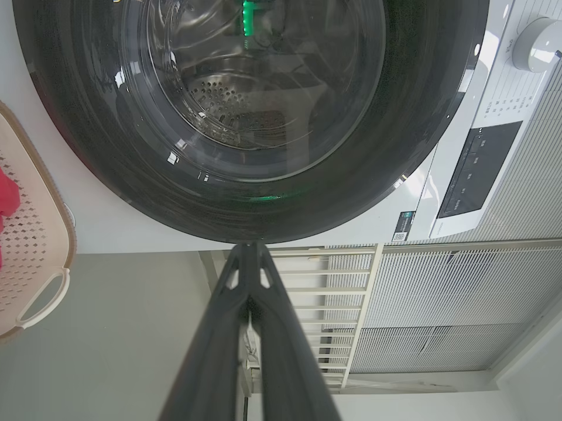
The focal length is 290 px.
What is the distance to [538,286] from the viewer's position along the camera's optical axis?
2.201 m

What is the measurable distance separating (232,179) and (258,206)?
0.056 metres

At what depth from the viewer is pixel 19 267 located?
1.381 feet

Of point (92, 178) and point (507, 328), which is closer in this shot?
point (92, 178)

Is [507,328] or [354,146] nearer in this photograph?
[354,146]

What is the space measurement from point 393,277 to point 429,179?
186.7cm

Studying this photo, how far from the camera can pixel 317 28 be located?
1.213 feet

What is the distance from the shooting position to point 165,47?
37.4 cm

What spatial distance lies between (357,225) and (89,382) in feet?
2.508

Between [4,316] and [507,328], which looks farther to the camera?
[507,328]

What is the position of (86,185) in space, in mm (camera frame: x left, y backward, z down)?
(315, -435, -42)

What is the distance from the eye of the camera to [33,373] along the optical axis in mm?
493

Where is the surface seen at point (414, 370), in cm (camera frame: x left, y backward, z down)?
(-135.9, -292.4, 163.0)

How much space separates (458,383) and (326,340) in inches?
57.26

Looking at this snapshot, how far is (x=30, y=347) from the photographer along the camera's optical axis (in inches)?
19.46

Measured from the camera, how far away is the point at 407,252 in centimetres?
199.1

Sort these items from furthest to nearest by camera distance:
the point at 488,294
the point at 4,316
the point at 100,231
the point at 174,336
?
the point at 488,294 > the point at 174,336 > the point at 100,231 > the point at 4,316

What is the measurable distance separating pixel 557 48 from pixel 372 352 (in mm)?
2906

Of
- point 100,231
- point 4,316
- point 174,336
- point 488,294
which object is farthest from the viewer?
point 488,294

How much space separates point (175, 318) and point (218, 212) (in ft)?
3.440

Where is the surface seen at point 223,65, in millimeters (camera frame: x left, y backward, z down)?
(79, -396, -201)

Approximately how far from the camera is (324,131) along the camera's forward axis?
0.418 metres

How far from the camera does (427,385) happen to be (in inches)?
111.75
